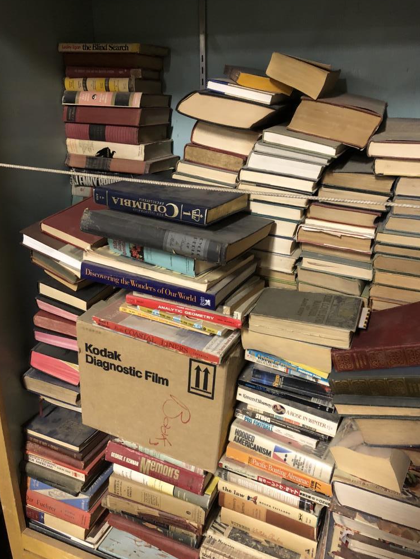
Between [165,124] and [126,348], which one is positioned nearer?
[126,348]

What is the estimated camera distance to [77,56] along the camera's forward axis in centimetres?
117

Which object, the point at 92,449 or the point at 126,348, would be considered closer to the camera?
the point at 126,348

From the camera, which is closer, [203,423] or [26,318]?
[203,423]

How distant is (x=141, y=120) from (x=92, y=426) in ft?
2.57

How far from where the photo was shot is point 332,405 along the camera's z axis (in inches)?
35.5

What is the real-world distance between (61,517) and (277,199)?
1.02m

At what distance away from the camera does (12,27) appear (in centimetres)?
102

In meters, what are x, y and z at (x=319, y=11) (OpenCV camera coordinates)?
(0.26, -0.64, 1.04)

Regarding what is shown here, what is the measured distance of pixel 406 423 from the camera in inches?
31.0

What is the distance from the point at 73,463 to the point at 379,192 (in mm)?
1009

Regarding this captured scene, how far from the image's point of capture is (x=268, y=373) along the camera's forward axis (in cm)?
94

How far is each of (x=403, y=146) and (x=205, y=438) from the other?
2.35ft

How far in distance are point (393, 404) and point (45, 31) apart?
1194 millimetres

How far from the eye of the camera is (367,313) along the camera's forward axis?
36.5 inches

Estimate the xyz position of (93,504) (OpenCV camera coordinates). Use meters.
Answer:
(-0.32, 0.61, 1.19)

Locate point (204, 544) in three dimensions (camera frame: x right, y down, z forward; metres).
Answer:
(-0.01, 0.63, 1.05)

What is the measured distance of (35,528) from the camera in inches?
49.8

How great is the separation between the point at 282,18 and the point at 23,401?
120 centimetres

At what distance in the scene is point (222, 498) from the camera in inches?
40.4

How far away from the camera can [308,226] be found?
952mm
